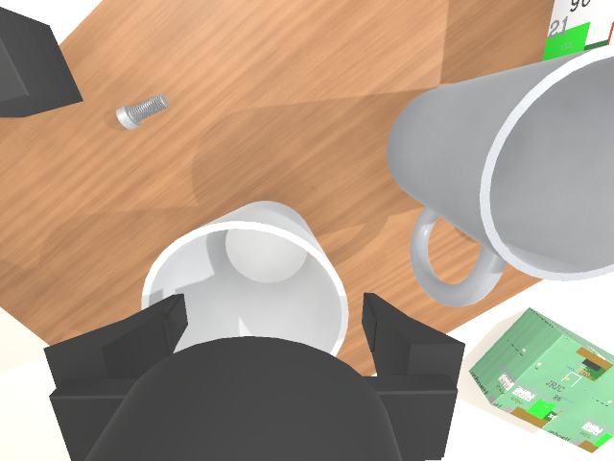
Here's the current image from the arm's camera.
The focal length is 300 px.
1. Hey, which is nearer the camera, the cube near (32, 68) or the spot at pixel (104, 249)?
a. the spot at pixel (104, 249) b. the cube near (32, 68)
b
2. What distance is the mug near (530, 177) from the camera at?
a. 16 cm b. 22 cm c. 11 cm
a
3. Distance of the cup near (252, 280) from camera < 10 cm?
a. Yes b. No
b
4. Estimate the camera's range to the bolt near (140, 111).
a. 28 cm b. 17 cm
b
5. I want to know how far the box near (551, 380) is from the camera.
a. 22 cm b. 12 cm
a
